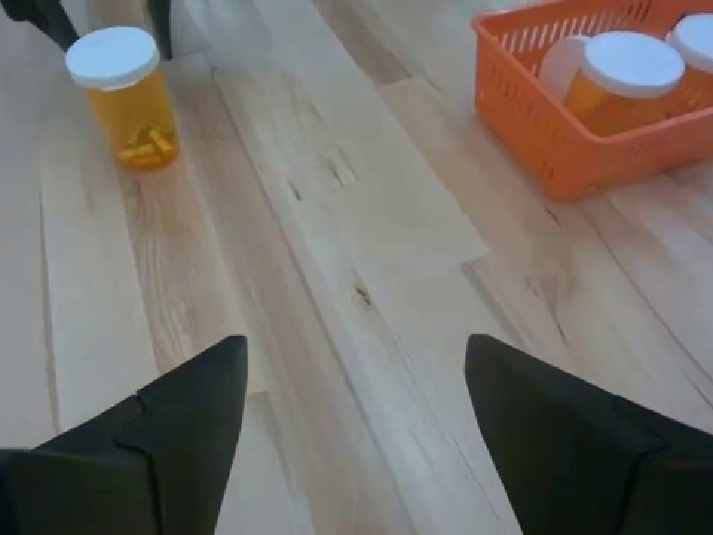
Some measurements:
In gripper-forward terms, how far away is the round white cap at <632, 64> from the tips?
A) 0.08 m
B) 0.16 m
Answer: B)
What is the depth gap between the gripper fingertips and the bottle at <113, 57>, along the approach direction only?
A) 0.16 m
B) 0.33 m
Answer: A)
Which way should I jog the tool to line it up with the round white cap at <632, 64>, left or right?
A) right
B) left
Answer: A)
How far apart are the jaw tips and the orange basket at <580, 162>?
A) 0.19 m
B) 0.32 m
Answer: A)
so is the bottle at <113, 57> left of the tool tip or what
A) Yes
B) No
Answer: A)
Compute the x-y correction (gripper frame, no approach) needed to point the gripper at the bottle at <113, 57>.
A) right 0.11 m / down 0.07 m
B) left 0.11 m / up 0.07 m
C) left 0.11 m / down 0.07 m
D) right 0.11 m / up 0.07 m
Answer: B)
